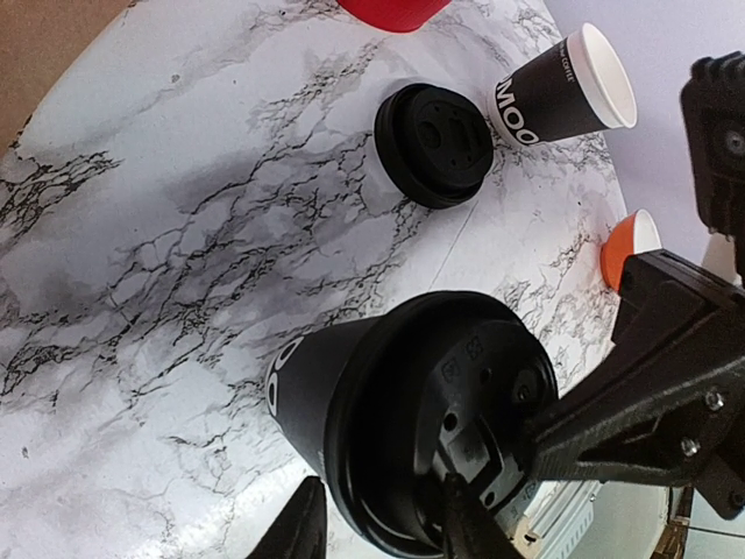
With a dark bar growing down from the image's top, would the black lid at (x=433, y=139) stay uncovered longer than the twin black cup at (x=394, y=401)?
no
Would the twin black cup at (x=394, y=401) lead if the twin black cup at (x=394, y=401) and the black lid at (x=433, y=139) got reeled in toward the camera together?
yes
